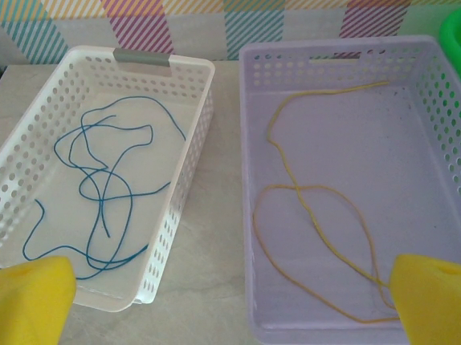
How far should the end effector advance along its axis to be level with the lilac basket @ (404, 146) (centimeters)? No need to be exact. about 30 cm
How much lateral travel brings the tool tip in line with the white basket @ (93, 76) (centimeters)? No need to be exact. 20 cm to the left
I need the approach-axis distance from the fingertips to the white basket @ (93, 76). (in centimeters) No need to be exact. about 40 cm
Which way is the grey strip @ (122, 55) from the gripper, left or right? left
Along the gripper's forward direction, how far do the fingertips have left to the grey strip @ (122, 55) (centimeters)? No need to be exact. about 37 cm
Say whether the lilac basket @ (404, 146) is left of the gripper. no
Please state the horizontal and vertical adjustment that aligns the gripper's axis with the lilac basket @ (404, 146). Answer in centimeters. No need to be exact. 23 cm to the right, 10 cm down
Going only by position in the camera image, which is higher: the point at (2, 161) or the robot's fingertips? the point at (2, 161)
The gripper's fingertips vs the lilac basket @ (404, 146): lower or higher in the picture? lower
